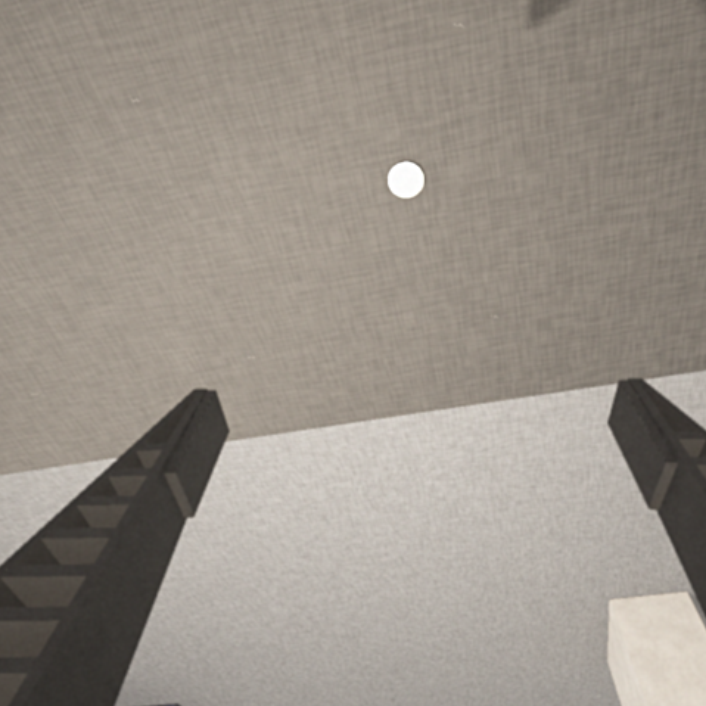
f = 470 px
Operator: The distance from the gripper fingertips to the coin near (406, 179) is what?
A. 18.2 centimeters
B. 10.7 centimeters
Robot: A
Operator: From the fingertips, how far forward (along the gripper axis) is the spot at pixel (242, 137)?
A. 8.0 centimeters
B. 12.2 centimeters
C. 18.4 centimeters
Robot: C
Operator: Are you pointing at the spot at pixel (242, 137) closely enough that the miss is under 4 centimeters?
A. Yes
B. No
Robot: B
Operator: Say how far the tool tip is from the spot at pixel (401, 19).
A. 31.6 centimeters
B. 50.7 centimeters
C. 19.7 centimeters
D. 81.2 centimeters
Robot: C
